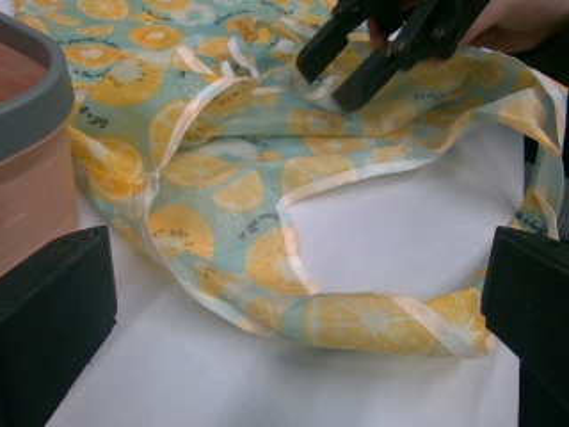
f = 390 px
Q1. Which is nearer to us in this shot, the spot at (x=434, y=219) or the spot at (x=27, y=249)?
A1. The spot at (x=27, y=249).

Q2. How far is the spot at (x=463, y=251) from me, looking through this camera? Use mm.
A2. 240 mm.

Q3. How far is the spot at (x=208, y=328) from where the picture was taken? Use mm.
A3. 172 mm.

